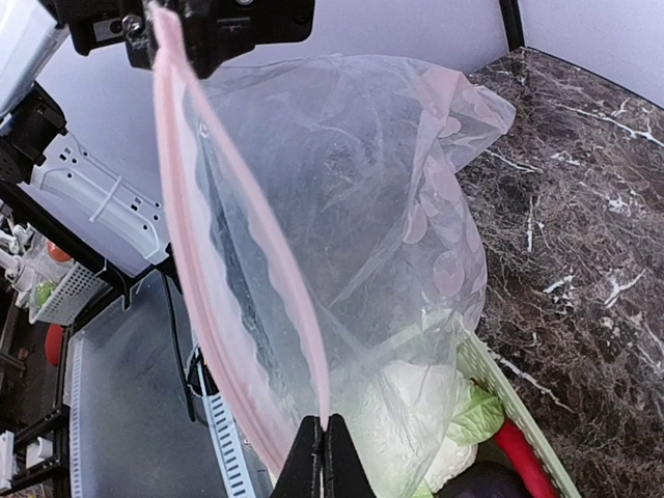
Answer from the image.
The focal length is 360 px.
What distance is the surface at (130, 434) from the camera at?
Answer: I'd estimate 45.5 cm.
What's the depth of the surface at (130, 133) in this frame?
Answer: 50.9 cm.
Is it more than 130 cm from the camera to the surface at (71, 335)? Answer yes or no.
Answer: no
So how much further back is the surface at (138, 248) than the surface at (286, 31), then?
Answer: The surface at (138, 248) sits 26.8 cm further back.
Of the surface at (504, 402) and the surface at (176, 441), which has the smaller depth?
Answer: The surface at (504, 402) is closer.
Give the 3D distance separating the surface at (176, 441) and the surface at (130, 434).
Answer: About 11.5 cm, straight-line.
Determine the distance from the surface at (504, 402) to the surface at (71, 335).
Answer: Just about 90.2 cm.
